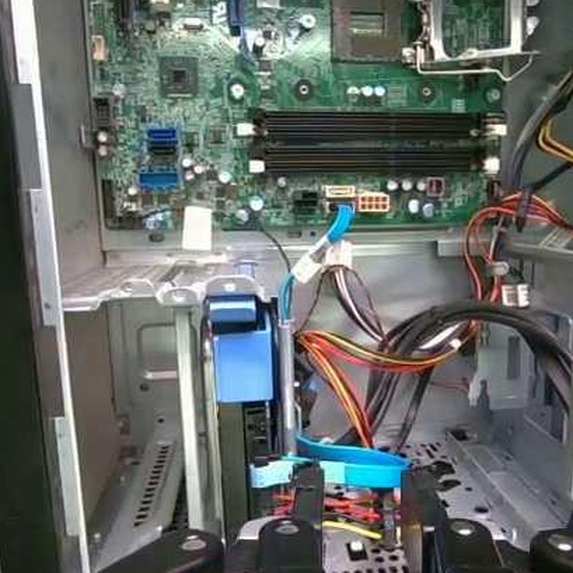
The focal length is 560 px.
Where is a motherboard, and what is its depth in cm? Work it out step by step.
Location: (264, 97)
Opposite edges: (93, 89), (500, 89)
Span in pixels = 500 - 93 = 407 px
True span ~ 24.4 cm
Depth = focal length * true span / span in pixels = 560 * 24.4 / 407 = 33.6 cm
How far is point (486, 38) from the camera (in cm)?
34.0
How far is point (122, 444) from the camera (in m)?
0.354
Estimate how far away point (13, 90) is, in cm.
17.0
